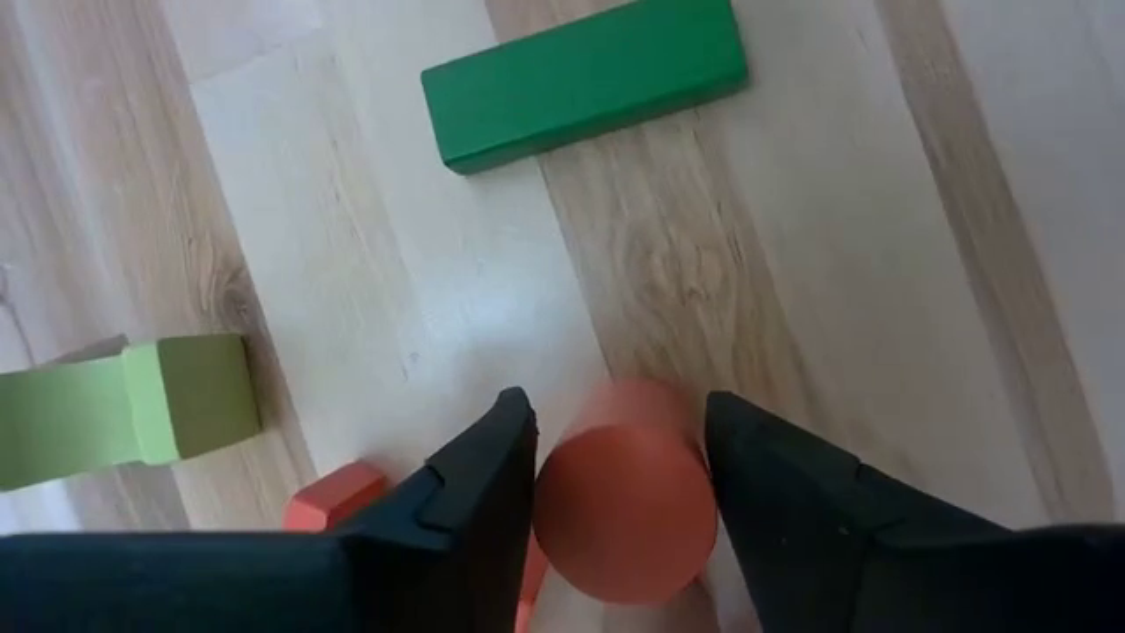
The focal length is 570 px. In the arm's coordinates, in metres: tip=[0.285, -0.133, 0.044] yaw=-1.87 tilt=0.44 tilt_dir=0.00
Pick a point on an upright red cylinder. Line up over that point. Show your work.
Upright red cylinder: at (624, 502)
Going straight down, the gripper lands at: (620, 421)
Gap right in the picture ≈ 0.001 m
Gap up in the picture ≈ -0.010 m
Picture right, in the arm's axes = (cos(yaw), sin(yaw)) = (cos(-1.87), sin(-1.87)) = (-0.295, -0.956)
Picture up, in the arm's axes = (-sin(yaw), cos(yaw)) = (0.956, -0.295)
Move = gap right × picture right + gap up × picture up = 0.001 × (-0.295, -0.956) + (-0.010) × (0.956, -0.295) = (-0.010, 0.002) m
Goal = tip + move = (0.285, -0.133) + (-0.010, 0.002) = (0.275, -0.131) m
Length of the move = √((-0.010)² + 0.002²) = 0.010 m
Lined up before moving (within 0.02 m)? 0.010 < 0.02, so yes
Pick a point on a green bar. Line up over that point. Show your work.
Green bar: at (584, 80)
Going straight down, the gripper lands at: (620, 421)
Gap right in the picture ≈ -0.008 m
Gap up in the picture ≈ 0.077 m
Picture right, in the arm's axes = (cos(yaw), sin(yaw)) = (cos(-1.87), sin(-1.87)) = (-0.295, -0.956)
Picture up, in the arm's axes = (-sin(yaw), cos(yaw)) = (0.956, -0.295)
Move = gap right × picture right + gap up × picture up = -0.008 × (-0.295, -0.956) + 0.077 × (0.956, -0.295) = (0.076, -0.015) m
Goal = tip + move = (0.285, -0.133) + (0.076, -0.015) = (0.361, -0.148) m
Length of the move = √(0.076² + (-0.015)²) = 0.077 m
Lined up before moving (within 0.02 m)? 0.077 ≥ 0.02, so no
